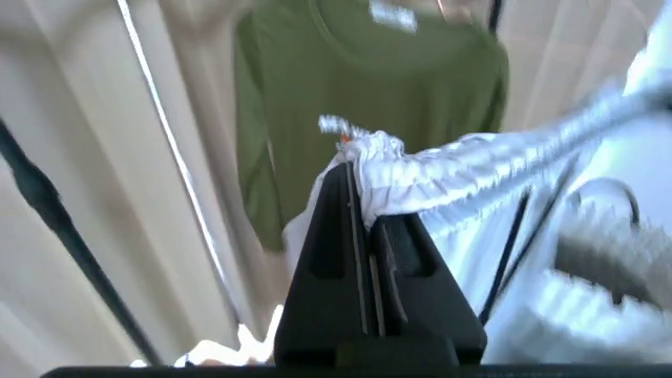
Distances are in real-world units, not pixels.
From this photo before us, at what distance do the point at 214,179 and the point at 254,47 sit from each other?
0.270 metres

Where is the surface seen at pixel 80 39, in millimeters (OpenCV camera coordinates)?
(-372, -217, 510)

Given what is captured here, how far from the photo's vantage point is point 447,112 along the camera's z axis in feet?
1.635

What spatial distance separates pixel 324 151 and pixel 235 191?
248 mm

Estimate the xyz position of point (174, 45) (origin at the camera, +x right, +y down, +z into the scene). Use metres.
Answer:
(-0.244, -0.219, 0.537)

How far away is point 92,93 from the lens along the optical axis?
566 mm

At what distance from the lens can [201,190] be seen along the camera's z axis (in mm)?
697

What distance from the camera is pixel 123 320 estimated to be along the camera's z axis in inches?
23.83

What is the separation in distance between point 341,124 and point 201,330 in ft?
2.595

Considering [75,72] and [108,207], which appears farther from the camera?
[108,207]

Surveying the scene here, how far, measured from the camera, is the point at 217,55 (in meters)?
0.627

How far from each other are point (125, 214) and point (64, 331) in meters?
0.356

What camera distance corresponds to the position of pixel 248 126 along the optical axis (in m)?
0.653

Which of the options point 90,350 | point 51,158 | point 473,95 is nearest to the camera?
point 473,95

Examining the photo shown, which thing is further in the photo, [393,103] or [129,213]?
[129,213]

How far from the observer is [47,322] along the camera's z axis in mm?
770

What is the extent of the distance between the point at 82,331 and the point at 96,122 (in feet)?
1.859

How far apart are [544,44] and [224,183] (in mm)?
887

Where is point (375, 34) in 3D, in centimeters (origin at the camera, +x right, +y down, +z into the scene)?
(6.1, -21.4, 48.6)

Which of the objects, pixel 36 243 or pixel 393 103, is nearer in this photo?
pixel 393 103

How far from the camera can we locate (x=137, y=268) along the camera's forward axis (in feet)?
2.615

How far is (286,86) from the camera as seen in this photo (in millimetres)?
585

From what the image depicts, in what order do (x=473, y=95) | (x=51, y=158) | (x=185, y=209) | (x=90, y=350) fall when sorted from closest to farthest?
1. (x=473, y=95)
2. (x=51, y=158)
3. (x=185, y=209)
4. (x=90, y=350)
